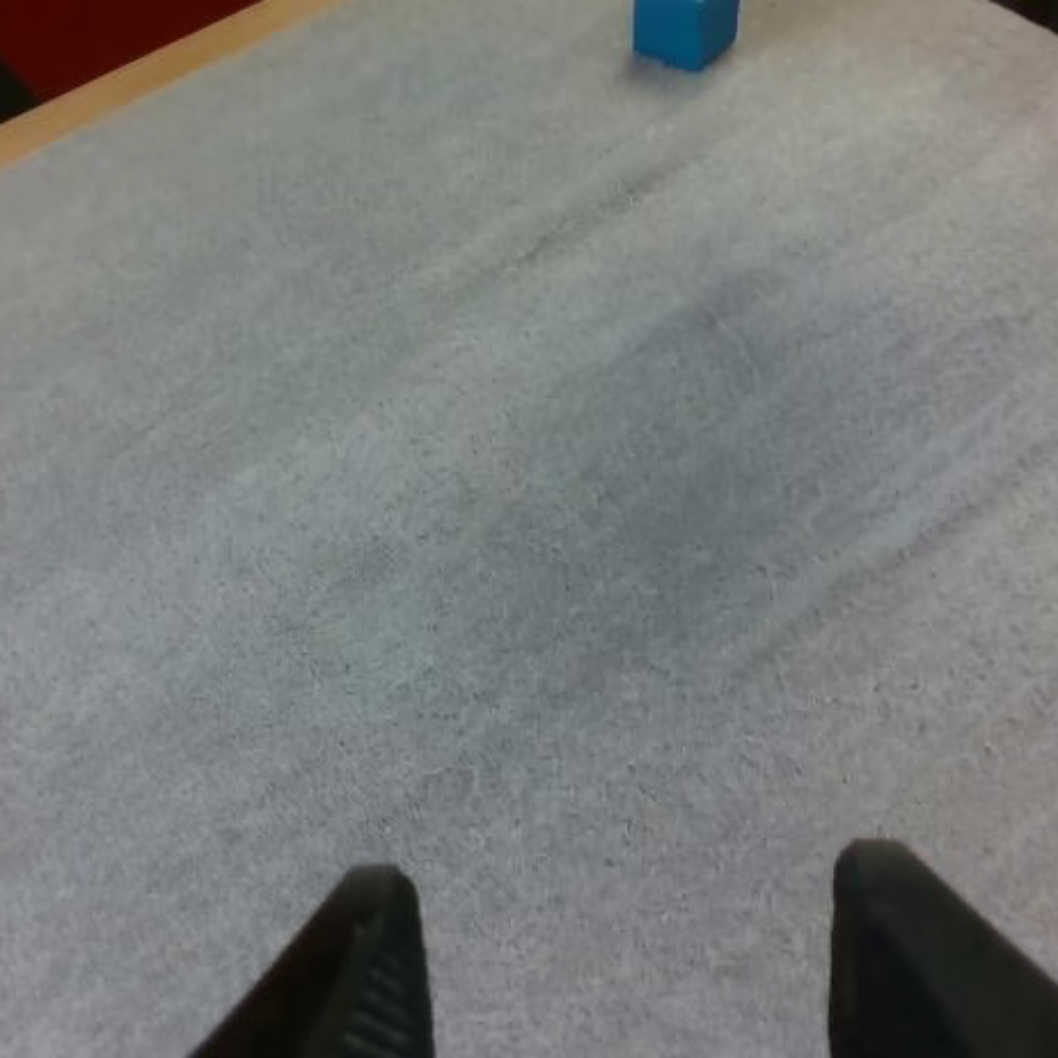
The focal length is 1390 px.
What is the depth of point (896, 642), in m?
0.49
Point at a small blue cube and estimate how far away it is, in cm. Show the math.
Position in the image: (685, 10)
Opposite edges: (633, 14), (738, 14)
Size in pixels = 738 - 633 = 105 px
Physical size ≈ 5.3 cm
Distance = focal length * physical size / size in pixels = 1390 * 5.3 / 105 = 70.2 cm
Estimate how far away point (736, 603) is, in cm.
50.8
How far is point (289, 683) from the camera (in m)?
0.49
